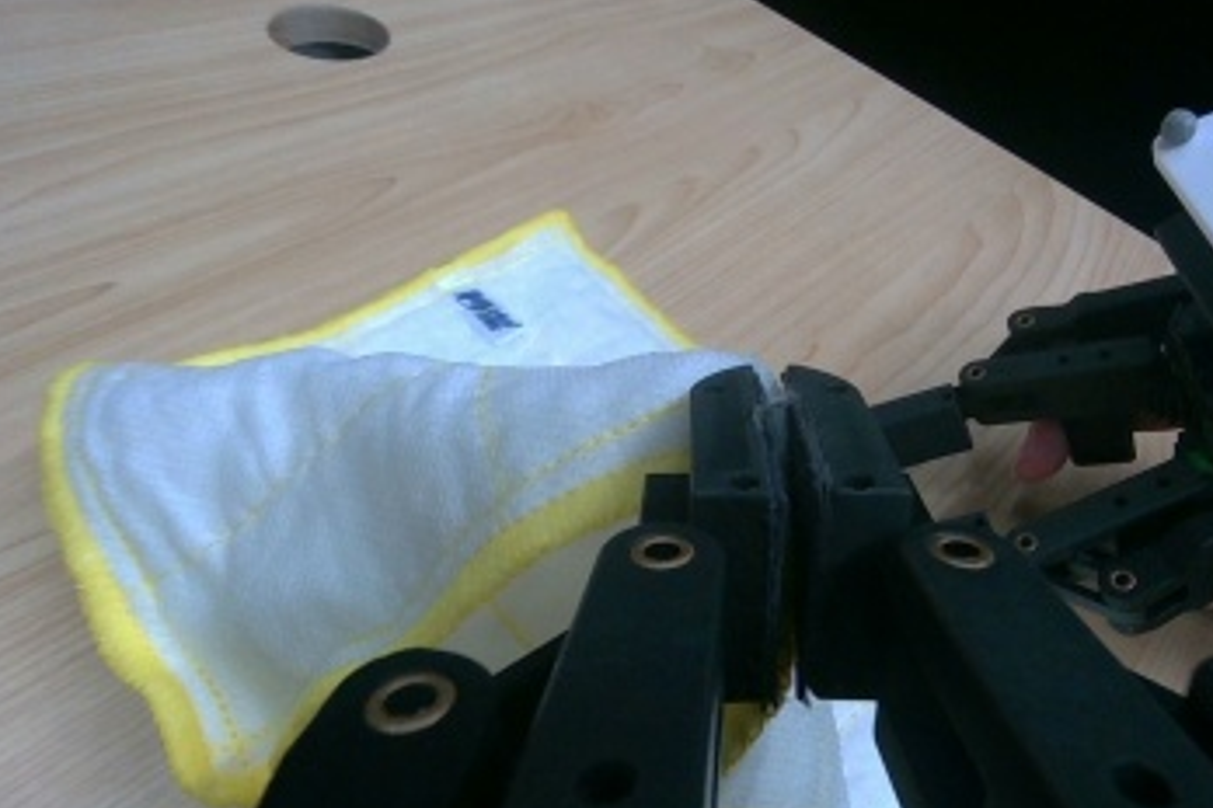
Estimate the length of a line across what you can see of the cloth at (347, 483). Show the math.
Actual size ~ 17.6 cm
Endpoints: (93, 625), (657, 312)
Apparent size = sqrt((657 - 93)**2 + (625 - 312)**2) = 645 px
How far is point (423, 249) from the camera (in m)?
0.264
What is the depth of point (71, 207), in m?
0.239
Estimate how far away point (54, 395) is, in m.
0.185
